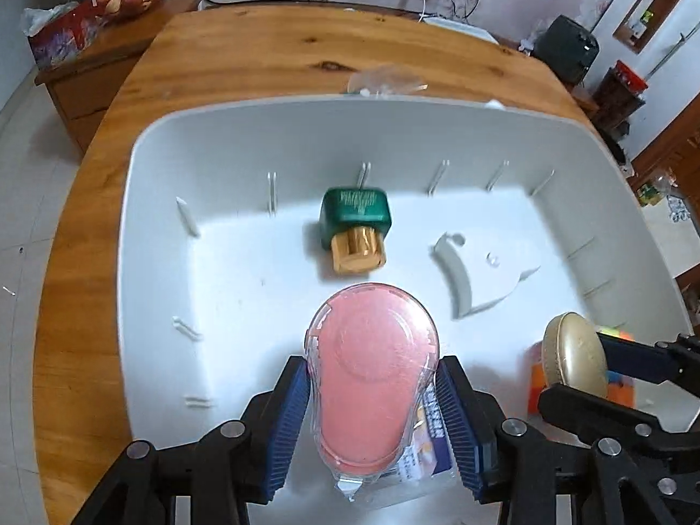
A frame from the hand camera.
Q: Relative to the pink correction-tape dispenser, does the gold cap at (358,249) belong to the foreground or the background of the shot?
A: the background
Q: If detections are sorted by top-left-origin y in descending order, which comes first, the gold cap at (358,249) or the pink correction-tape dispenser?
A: the pink correction-tape dispenser
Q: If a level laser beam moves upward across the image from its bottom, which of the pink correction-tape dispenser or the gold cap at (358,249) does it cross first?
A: the pink correction-tape dispenser
